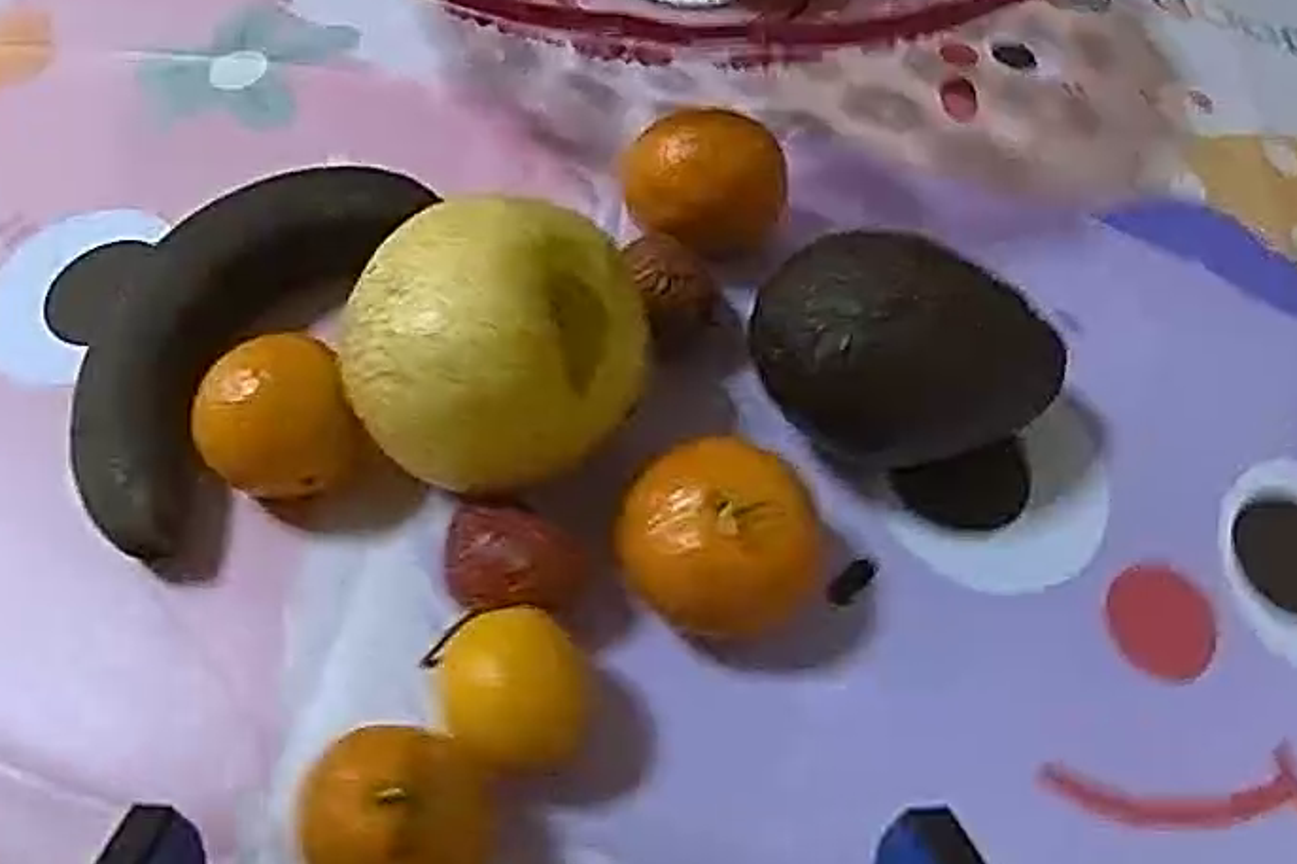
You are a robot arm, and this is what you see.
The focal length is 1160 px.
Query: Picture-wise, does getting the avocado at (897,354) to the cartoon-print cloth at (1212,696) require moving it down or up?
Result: down
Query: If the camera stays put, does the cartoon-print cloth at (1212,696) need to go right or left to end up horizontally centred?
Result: left
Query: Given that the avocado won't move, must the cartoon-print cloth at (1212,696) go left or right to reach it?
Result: left
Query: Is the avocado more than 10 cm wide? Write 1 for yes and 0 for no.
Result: 0
